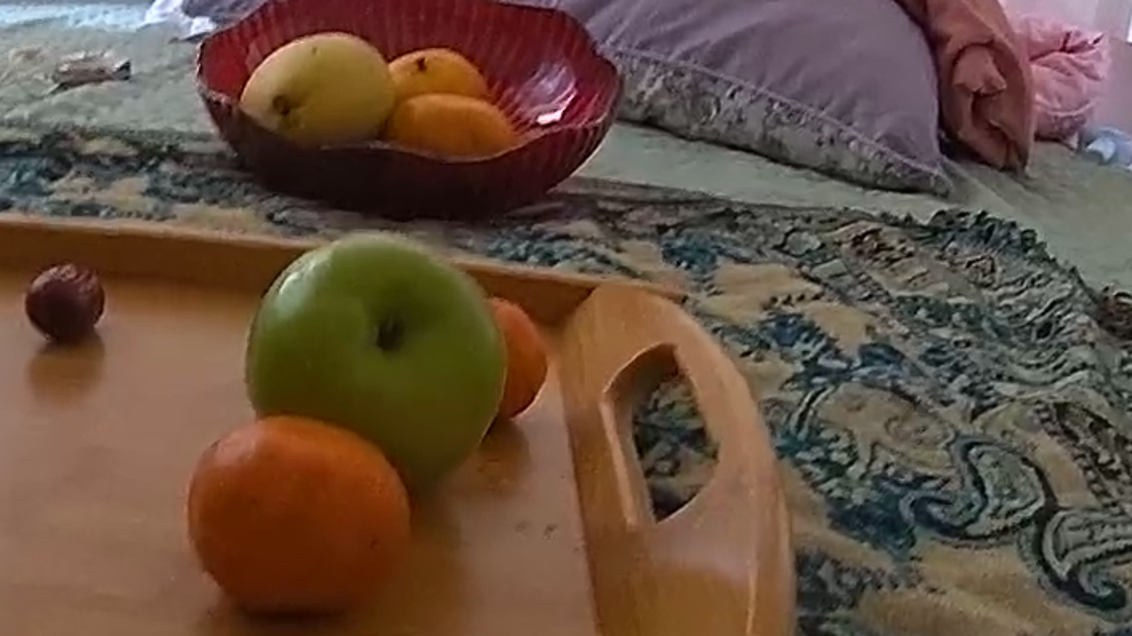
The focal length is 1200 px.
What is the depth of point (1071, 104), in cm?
119.3
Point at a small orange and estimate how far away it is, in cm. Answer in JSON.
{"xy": [299, 519], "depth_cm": 21.1}
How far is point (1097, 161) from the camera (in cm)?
112.9
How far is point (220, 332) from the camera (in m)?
0.353
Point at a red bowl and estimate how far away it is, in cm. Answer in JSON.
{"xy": [539, 64], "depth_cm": 62.9}
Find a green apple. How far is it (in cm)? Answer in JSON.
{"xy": [369, 332], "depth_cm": 24.4}
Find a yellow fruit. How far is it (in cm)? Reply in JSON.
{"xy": [324, 85], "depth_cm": 54.0}
